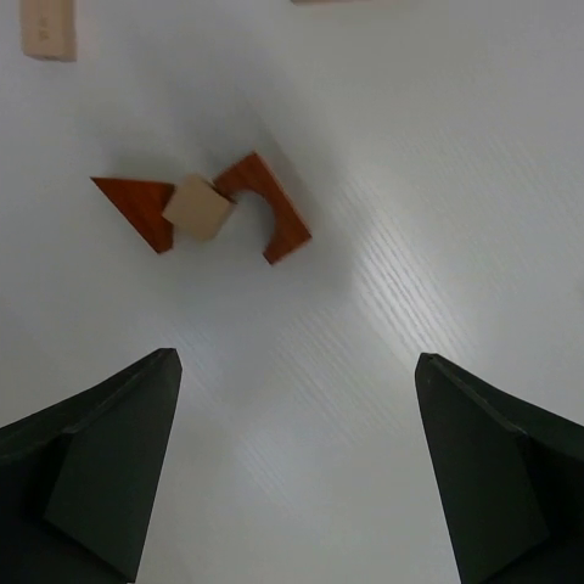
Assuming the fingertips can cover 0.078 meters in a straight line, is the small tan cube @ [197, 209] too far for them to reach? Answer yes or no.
Yes
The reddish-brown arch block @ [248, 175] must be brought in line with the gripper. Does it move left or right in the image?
Right
